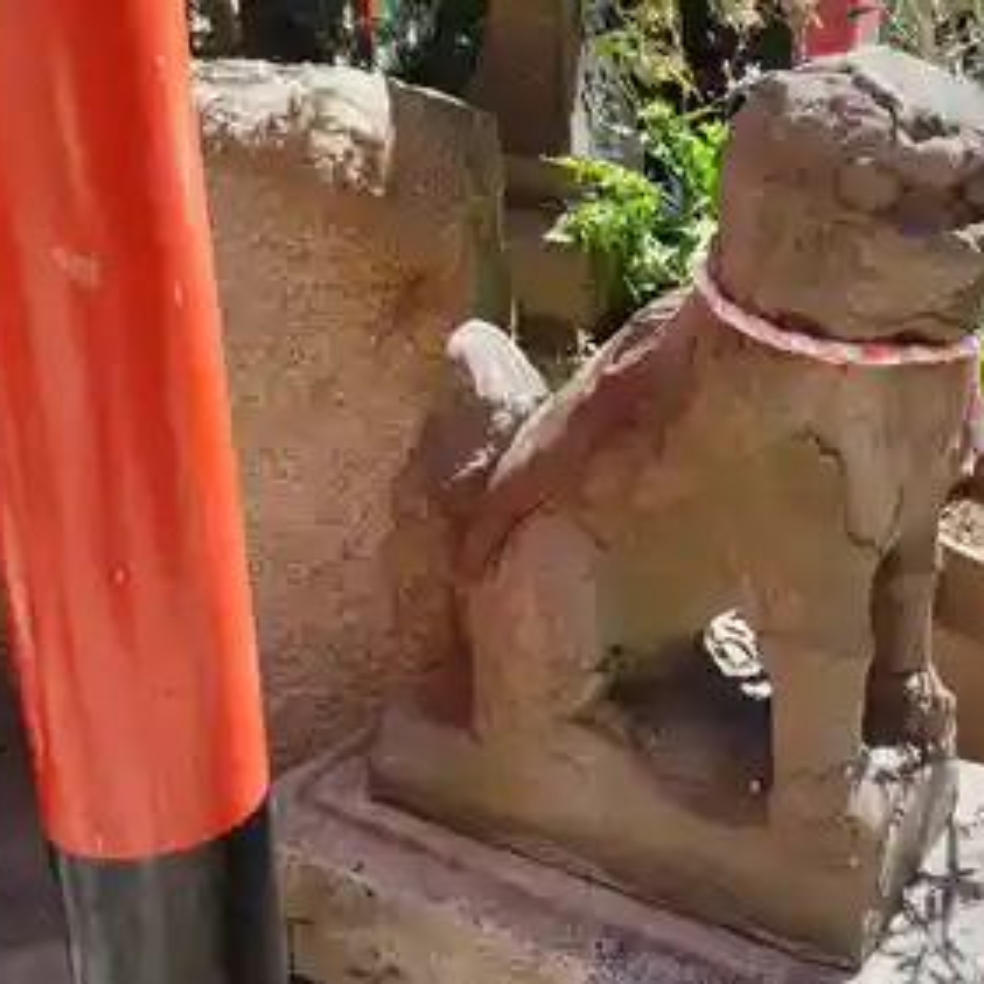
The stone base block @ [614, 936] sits 2.1 m from the camera.
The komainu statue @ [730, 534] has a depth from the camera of 2.0 m.
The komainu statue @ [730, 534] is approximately 0.4 m in width.
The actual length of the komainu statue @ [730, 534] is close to 0.7 m.
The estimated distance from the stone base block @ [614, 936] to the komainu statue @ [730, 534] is 0.4 m.
